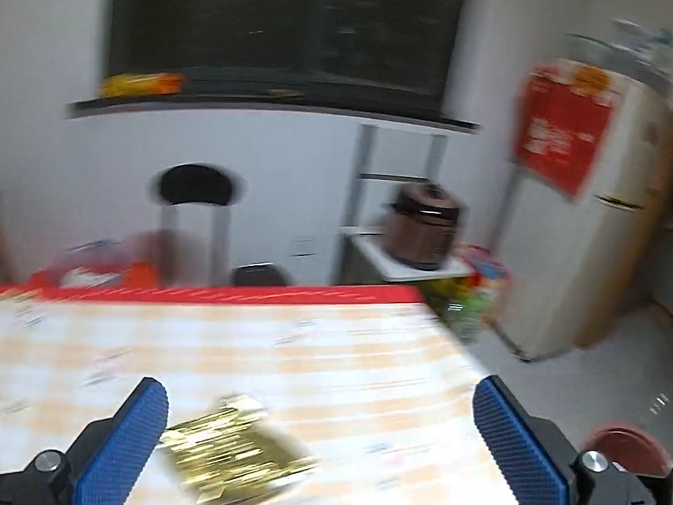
| true width of the brown rice cooker | 0.245 metres. |
| greater camera distance (the gold foil wrapper, the brown rice cooker) | The brown rice cooker. |
